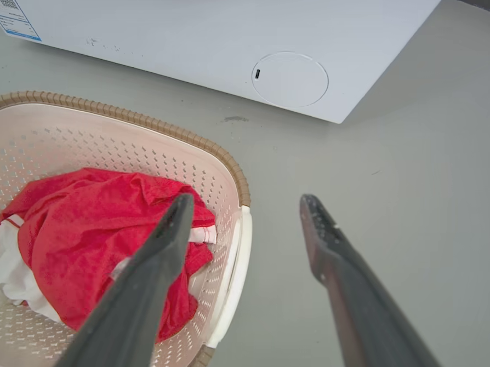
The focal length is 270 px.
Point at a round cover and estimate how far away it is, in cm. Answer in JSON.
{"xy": [290, 80], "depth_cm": 41.1}
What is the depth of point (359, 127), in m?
0.522
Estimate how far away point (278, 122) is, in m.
0.501
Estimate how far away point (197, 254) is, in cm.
33.8
